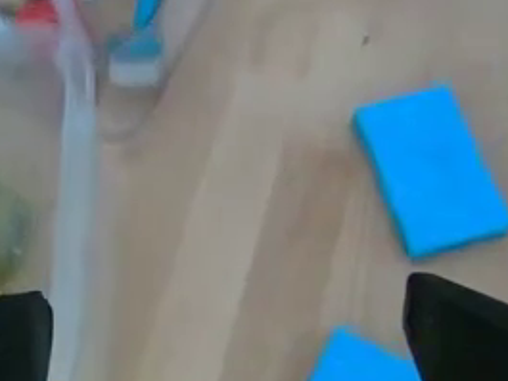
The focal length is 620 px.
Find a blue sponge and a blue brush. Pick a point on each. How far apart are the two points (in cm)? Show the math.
Blue sponge: pixel (443, 200), depth ≈ 36.9 cm
Blue brush: pixel (137, 50), depth ≈ 43.0 cm
Offset in the image plane ≈ 21.2 cm
Depth offset = 43.0 - 36.9 = 6.1 cm
Distance = √(offset in the image plane² + depth offset²) = √(21.2² + 6.1²) = 22.1 cm
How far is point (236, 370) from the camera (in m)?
0.37
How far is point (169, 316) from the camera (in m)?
0.39
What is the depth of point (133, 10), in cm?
48.2
